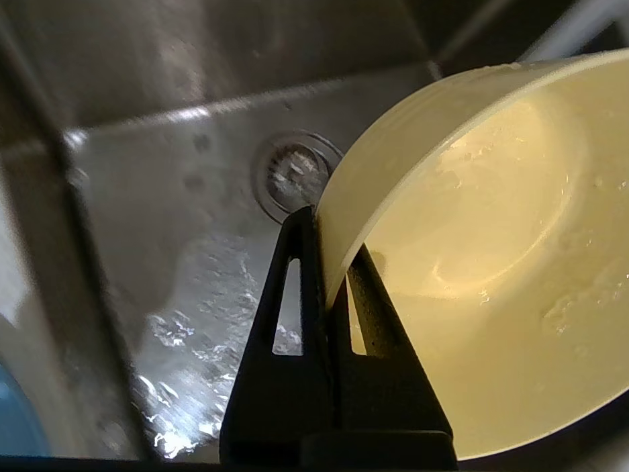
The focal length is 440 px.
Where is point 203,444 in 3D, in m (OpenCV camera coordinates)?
(-0.104, 0.196, 0.399)

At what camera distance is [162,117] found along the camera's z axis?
43.9 centimetres

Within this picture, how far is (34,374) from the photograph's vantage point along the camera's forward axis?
188 mm

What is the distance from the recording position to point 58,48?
293 mm

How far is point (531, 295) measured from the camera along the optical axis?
16.7 centimetres

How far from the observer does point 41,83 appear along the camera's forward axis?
0.316 metres

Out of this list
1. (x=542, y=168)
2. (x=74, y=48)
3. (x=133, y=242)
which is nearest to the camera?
(x=542, y=168)

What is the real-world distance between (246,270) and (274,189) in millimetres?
94

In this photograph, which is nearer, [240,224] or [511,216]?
[511,216]

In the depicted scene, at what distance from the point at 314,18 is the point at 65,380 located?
0.338 meters

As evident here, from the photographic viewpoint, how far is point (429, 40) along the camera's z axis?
0.505 meters

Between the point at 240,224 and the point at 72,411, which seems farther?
the point at 240,224

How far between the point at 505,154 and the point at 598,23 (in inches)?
14.38

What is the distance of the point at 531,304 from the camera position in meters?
0.166

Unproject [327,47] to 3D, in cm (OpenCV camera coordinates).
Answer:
(1.2, -18.8, 43.9)

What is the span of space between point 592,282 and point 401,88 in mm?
436

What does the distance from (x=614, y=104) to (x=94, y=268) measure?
1.310ft

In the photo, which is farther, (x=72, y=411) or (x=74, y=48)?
(x=74, y=48)

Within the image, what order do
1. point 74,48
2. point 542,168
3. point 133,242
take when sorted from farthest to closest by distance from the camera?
point 133,242
point 74,48
point 542,168

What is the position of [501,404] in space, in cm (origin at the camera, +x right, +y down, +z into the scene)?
(6.2, 5.6, 15.0)

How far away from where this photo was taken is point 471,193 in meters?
0.161

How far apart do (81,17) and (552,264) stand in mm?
307

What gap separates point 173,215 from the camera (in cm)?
43.1
